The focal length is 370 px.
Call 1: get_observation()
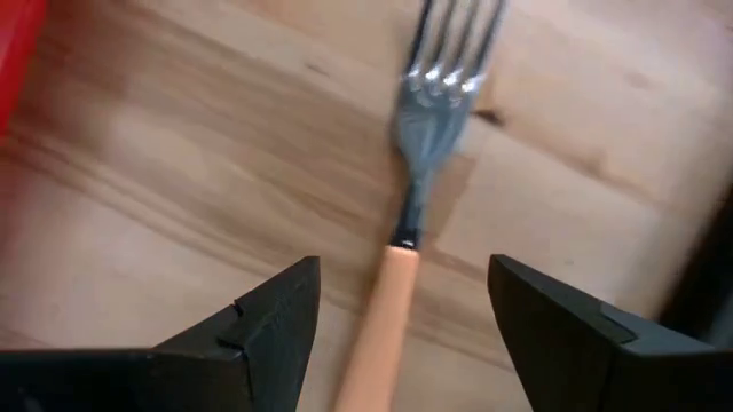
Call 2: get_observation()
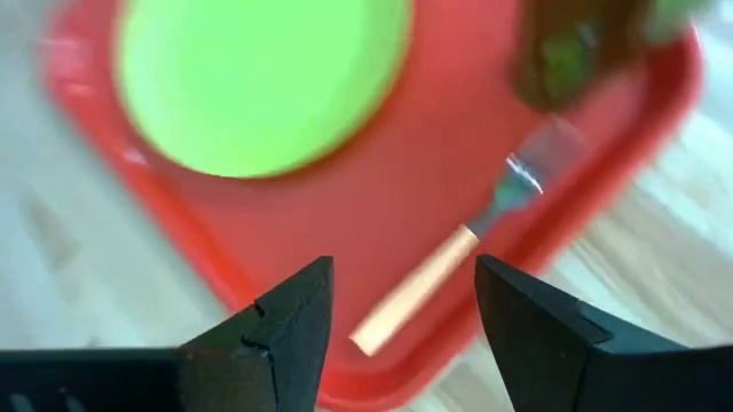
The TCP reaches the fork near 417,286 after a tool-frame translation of 1.9 centimeters to the right, 8.7 centimeters down and 12.7 centimeters forward.
